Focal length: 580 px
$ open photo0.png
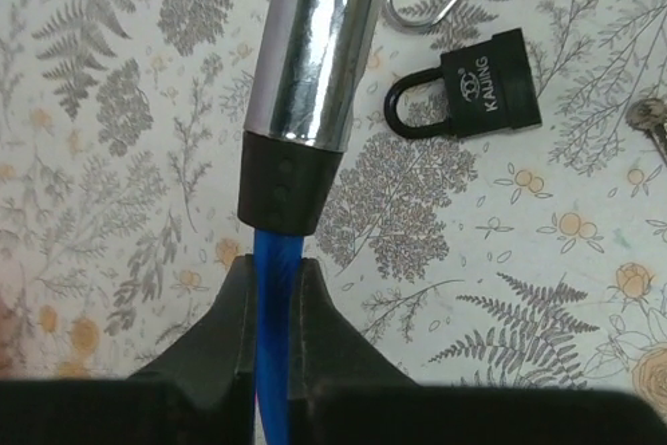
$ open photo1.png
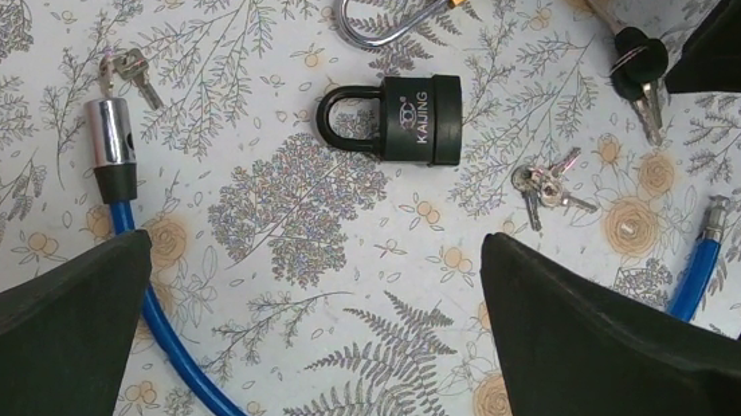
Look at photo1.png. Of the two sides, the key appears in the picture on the left.
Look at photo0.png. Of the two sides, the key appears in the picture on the right.
